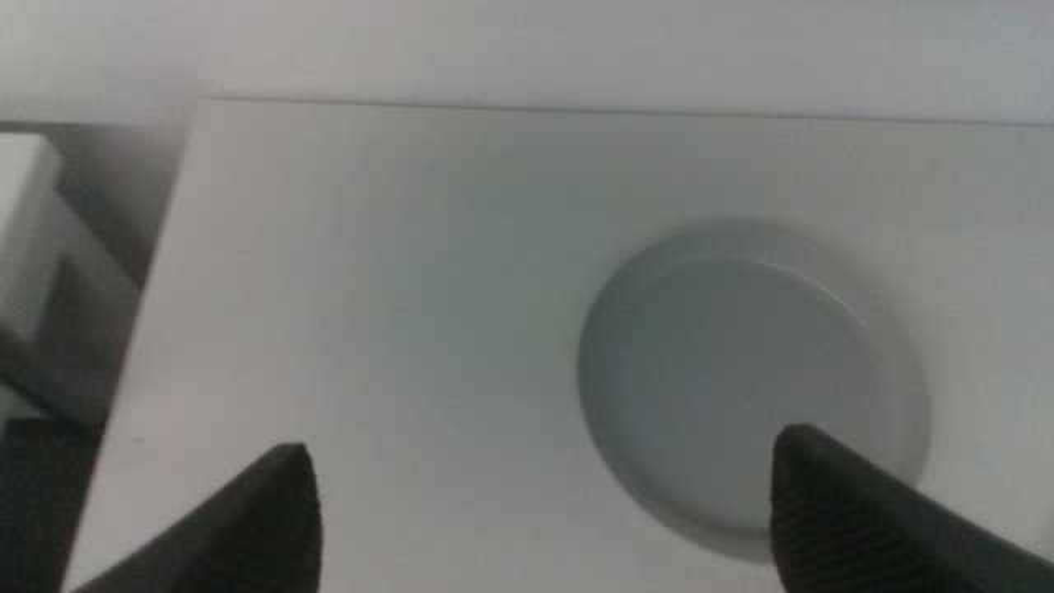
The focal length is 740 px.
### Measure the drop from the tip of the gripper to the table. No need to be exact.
Approx. 26cm.

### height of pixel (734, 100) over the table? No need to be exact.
Approx. 3cm.

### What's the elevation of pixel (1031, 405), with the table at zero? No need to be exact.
Approx. 0cm.

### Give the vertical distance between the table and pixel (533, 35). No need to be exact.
Approx. 7cm.

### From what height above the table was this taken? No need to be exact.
Approx. 38cm.

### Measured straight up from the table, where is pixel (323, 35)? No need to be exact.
Approx. 7cm.

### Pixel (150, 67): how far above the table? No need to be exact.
Approx. 3cm.

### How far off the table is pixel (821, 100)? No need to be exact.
Approx. 3cm.

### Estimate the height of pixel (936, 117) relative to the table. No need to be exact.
Approx. 2cm.

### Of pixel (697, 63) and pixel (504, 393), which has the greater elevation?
Pixel (697, 63).

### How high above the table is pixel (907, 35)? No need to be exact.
Approx. 8cm.

